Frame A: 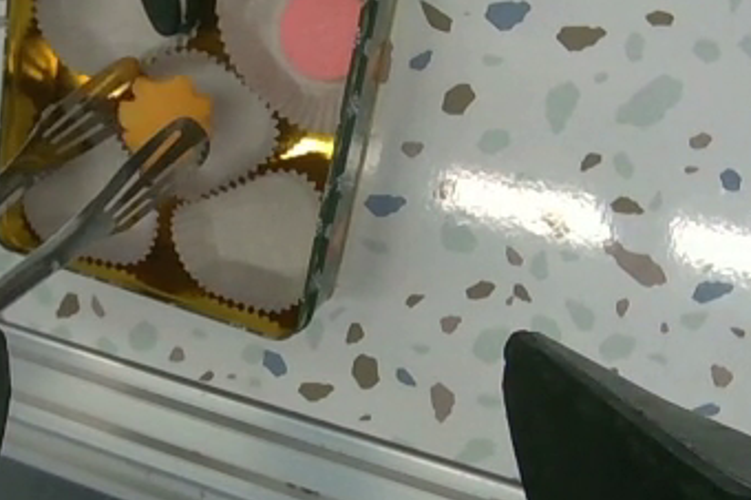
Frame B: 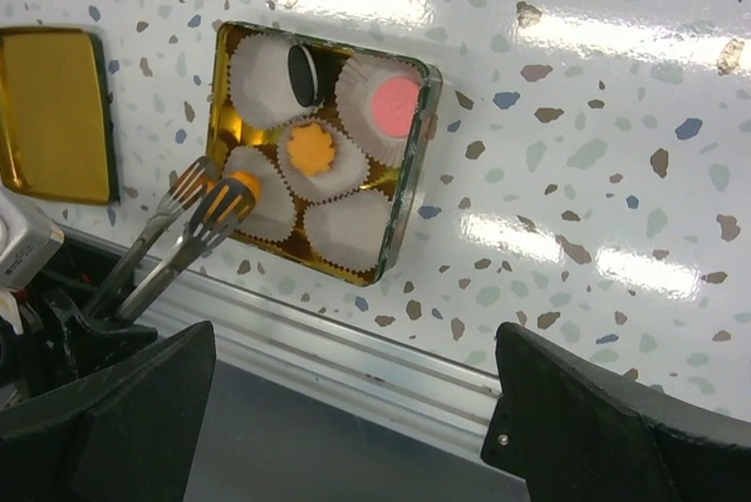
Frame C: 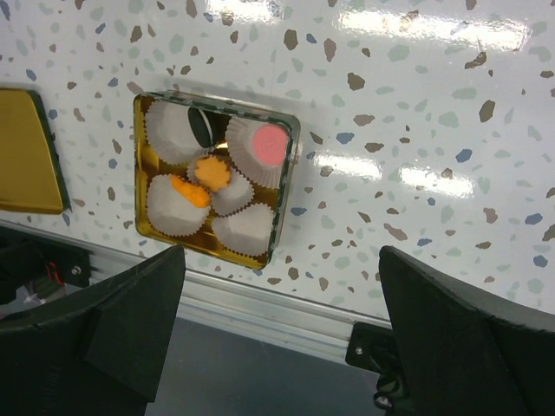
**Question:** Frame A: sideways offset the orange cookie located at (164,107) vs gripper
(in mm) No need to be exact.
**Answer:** It's 46 mm to the left.

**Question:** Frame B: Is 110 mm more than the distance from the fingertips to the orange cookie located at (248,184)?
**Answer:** Nope.

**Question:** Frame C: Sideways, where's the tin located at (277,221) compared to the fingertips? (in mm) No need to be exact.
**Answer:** Estimate: 6 mm to the left.

